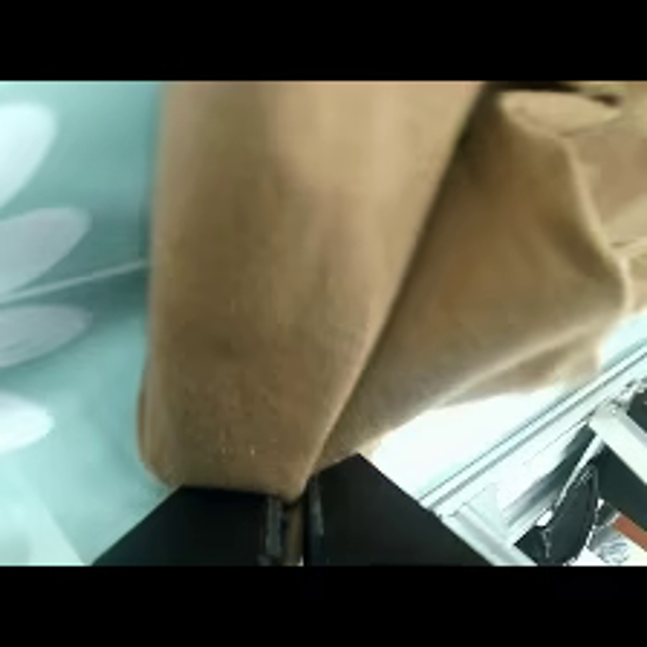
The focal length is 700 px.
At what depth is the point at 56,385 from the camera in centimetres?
14.6

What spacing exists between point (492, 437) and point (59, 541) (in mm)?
268

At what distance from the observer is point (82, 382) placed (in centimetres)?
15.0

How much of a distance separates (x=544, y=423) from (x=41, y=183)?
379mm

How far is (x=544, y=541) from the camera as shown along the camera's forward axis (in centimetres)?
63.2

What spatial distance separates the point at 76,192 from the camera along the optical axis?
12.3 centimetres

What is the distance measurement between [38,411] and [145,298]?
0.033 metres

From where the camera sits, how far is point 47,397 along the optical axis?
146mm

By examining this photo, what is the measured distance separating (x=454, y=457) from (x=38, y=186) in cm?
28.6

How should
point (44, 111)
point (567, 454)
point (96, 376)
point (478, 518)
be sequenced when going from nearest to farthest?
point (44, 111), point (96, 376), point (478, 518), point (567, 454)

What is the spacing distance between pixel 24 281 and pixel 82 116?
32 mm

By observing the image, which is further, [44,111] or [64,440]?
[64,440]

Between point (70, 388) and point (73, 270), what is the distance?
0.030m

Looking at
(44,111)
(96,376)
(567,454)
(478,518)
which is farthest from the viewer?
(567,454)

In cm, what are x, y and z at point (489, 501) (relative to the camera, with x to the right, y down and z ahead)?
(11.2, 9.9, 41.2)

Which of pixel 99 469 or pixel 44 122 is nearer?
pixel 44 122

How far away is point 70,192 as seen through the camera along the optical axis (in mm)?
122

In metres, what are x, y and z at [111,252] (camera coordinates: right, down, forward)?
(-0.037, -0.016, 0.135)

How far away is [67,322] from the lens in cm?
13.8

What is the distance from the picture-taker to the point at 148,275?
145 millimetres

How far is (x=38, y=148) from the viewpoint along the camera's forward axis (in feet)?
0.371

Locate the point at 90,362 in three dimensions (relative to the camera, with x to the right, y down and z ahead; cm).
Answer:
(-4.5, 0.6, 14.8)
